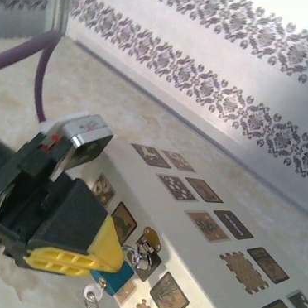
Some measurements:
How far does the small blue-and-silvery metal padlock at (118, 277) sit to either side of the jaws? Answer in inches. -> Roughly 0.9 in to the left.
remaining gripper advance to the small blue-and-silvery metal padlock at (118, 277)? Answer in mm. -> Roughly 117 mm.
